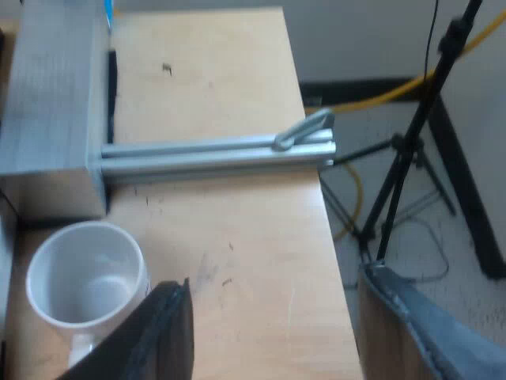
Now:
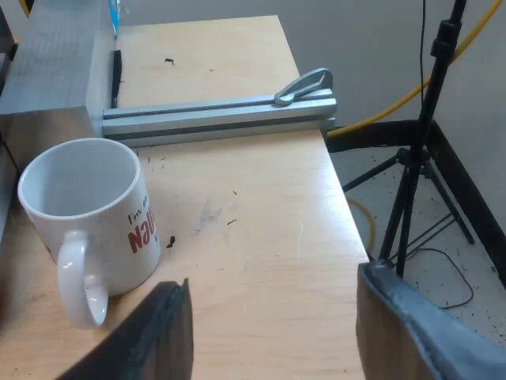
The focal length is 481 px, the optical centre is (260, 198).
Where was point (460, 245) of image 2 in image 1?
[442, 217]
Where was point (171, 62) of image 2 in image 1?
[169, 70]
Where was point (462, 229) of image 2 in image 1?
[446, 202]
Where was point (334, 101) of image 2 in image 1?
[333, 147]
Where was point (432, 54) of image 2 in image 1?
[439, 49]
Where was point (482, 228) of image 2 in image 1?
[465, 200]
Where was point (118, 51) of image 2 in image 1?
[114, 53]
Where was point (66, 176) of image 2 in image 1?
[67, 253]
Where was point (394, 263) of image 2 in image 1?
[378, 234]
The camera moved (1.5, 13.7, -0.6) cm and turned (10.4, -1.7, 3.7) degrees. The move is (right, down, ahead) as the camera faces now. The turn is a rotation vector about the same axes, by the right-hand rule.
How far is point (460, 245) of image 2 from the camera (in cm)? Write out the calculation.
Same point in image 1: (442, 217)
Lens distortion: small
With the camera's turn undone = (442, 217) rotated by (-10.4, 1.7, -3.7) degrees = (467, 294)
Parallax in y = 294 - 245 = 49 px
Pixels from centre = 294 - 198 = 96 px
Depth = (focal length × move down - pixels from centre × move ahead) / parallax = (481 × 13.7 - 96 × (-0.6)) / 49 = (6589.7 - (-57.6)) / 49 = 6647.3 / 49 = 135.7 cm
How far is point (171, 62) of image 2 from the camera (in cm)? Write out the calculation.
Same point in image 1: (169, 70)
Lens distortion: small
With the camera's turn undone = (169, 70) rotated by (-10.4, 1.7, -3.7) degrees = (181, 166)
Parallax in y = 166 - 62 = 104 px
Pixels from centre = 166 - 198 = -32 px
Depth = (focal length × move down - pixels from centre × move ahead) / parallax = (481 × 13.7 - (-32) × (-0.6)) / 104 = (6589.7 - 19.2) / 104 = 6570.5 / 104 = 63.2 cm
